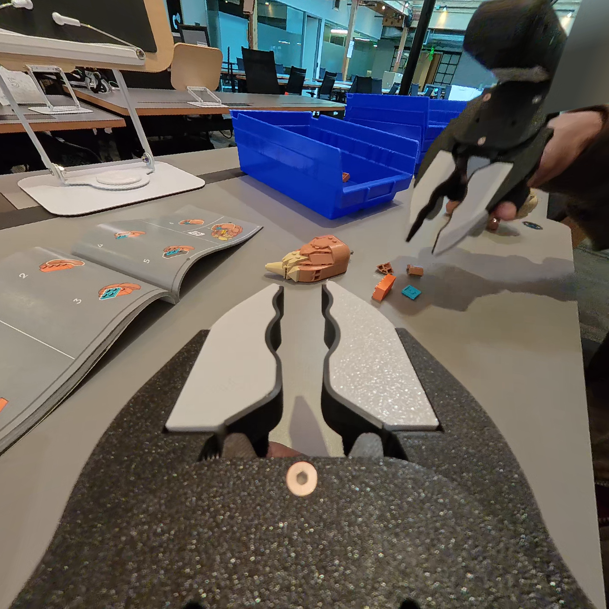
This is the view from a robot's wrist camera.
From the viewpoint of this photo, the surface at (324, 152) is 35.1 cm away.
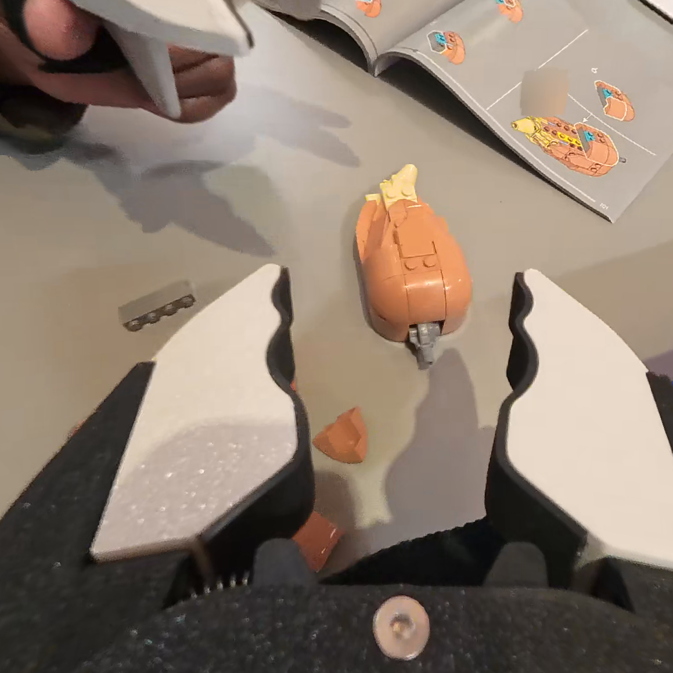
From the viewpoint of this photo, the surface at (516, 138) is 25.0 cm away.
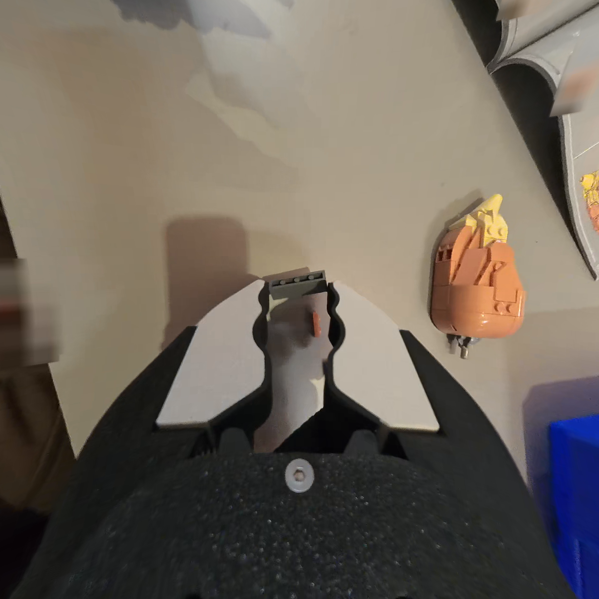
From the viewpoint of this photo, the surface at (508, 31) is 16.4 cm away.
